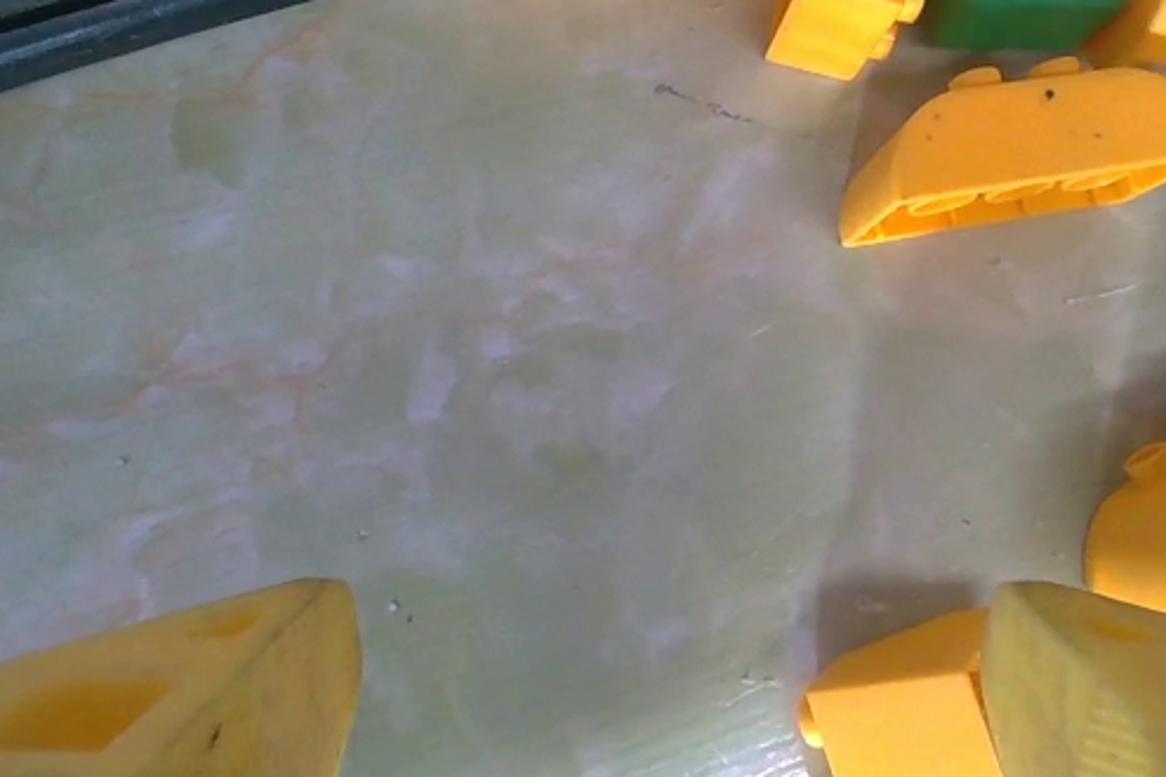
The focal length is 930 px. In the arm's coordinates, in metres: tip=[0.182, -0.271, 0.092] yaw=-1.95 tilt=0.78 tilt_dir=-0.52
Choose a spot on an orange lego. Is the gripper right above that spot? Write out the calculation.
Orange lego: pixel (908, 754)
Where the gripper would land: (612, 550)
Error right in the picture ≈ 0.046 m
Error up in the picture ≈ -0.030 m
Picture right, in the arm's axes = (cos(yaw), sin(yaw)) = (cos(-1.95), sin(-1.95)) = (-0.370, -0.929)
Picture up, in the arm's axes = (-sin(yaw), cos(yaw)) = (0.929, -0.370)
Move = error right × picture right + error up × picture up = 0.046 × (-0.370, -0.929) + (-0.030) × (0.929, -0.370) = (-0.045, -0.032) m
Goal = tip + move = (0.182, -0.271) + (-0.045, -0.032) = (0.137, -0.303) m
Length of the move = √((-0.045)² + (-0.032)²) = 0.055 m
Lined up (within 0.02 m)? 0.055 ≥ 0.02, so no
